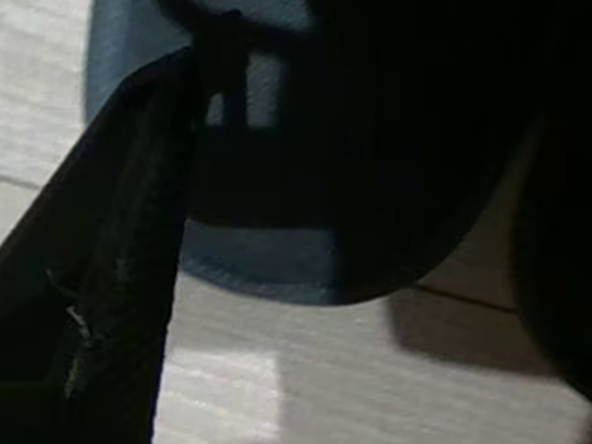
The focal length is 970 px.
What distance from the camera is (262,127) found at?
175 mm

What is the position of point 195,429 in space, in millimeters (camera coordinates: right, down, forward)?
(-21, 45, 222)

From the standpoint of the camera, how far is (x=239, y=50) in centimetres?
16.9

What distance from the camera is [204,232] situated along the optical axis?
18.8 cm

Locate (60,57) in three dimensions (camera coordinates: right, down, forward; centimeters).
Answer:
(-4.2, -3.0, 18.1)

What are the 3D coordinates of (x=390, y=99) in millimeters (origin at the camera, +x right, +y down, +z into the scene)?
(17, -22, 168)

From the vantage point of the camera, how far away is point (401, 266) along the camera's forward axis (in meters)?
0.186

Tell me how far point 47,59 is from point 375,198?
0.065 metres

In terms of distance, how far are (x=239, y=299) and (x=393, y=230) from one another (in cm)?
3.9

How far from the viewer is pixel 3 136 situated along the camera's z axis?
191 millimetres

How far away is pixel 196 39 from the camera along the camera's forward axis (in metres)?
0.169

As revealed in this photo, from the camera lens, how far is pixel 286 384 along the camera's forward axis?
0.212 meters

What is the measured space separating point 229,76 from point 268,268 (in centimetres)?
3.9

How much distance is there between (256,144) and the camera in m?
0.177

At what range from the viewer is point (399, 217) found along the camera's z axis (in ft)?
0.591
